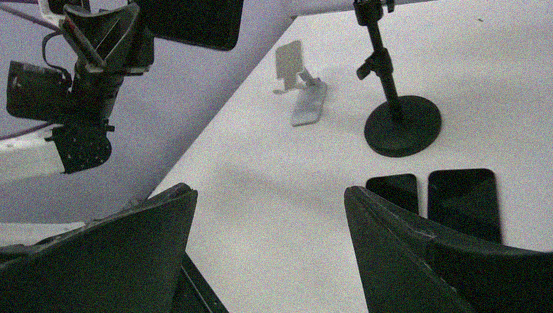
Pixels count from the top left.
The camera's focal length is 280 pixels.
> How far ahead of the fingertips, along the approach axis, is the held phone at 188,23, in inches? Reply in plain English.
Approximately 7.6 inches.
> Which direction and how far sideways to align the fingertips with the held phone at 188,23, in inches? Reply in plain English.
Roughly 3.2 inches to the left.
